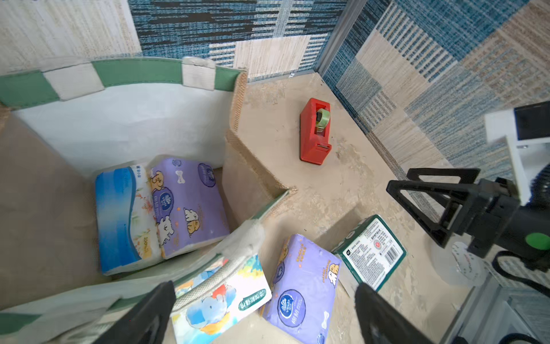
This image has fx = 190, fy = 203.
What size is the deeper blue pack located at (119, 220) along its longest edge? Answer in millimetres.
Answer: 139mm.
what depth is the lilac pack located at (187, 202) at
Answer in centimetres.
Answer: 28.5cm.
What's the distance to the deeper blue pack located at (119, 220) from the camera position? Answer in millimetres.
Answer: 264mm.
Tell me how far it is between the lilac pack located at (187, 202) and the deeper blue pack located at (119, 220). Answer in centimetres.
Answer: 9.0cm.
